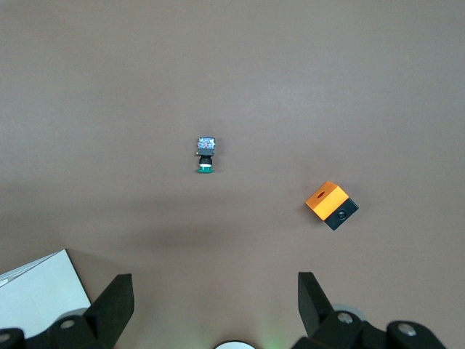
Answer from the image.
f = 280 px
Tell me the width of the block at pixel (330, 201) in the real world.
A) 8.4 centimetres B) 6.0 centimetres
A
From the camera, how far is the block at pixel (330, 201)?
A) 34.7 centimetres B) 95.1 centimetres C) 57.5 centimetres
C
